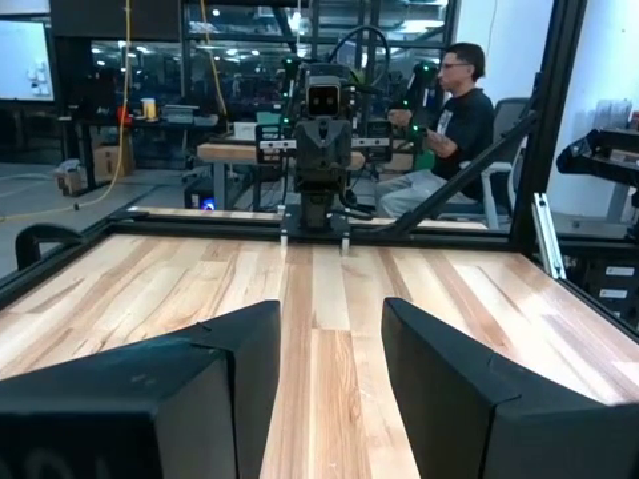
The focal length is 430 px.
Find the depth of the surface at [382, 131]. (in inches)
Somewhere near 25.1 inches.

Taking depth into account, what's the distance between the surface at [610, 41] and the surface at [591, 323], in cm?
That's roughly 401.4 centimeters.

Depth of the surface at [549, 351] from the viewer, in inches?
It's roughly 18.7 inches from the lens.

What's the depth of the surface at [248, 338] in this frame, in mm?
Close to 77 millimeters.

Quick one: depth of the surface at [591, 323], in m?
0.544 meters from the camera.

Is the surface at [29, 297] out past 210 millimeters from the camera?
yes

